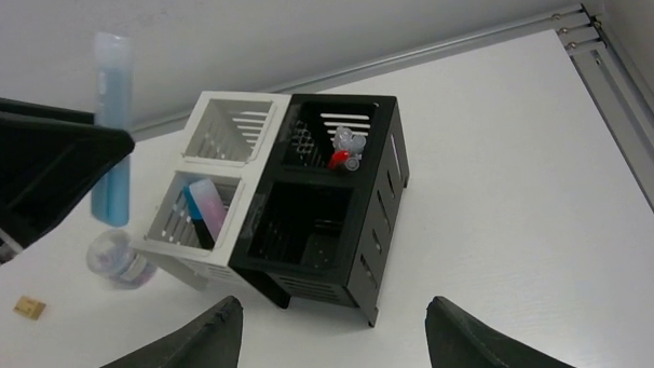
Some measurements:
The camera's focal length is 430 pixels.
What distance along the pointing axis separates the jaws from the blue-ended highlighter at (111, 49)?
Roughly 15.5 centimeters
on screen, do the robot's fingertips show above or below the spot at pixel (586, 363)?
Above
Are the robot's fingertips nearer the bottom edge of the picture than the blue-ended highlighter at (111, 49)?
Yes
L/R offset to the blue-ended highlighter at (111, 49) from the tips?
Left 12.4 centimeters
